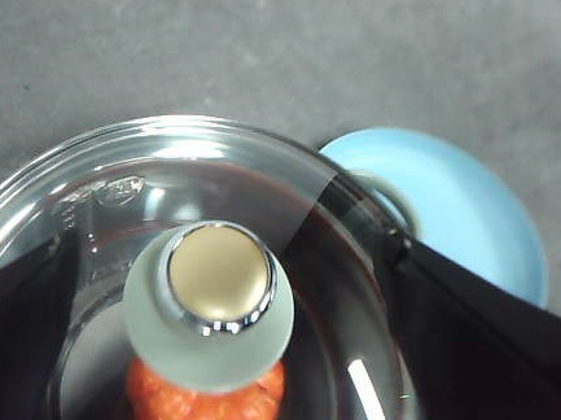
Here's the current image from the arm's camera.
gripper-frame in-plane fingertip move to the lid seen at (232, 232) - right: 0.2 cm and down: 5.1 cm
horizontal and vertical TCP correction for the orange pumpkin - left: 2.8 cm and down: 15.3 cm
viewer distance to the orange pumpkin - 28.1 cm
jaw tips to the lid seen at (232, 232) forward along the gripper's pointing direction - 9.2 cm
